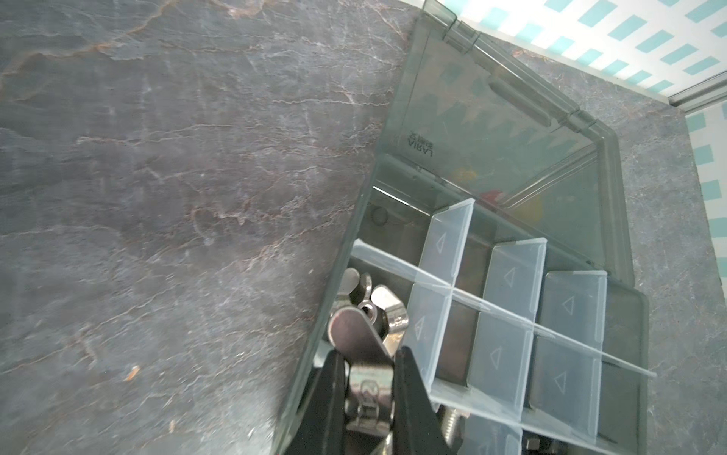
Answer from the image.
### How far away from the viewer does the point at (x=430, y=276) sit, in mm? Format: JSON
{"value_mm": 164}

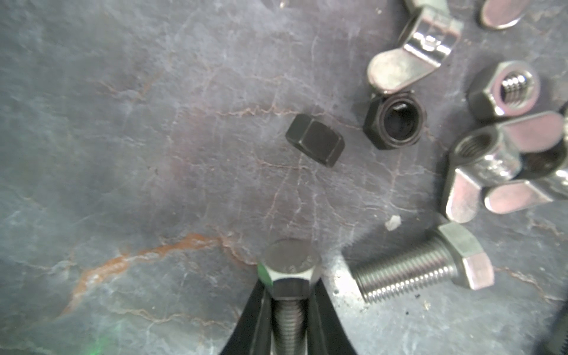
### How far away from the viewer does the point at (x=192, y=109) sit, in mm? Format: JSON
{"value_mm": 88}

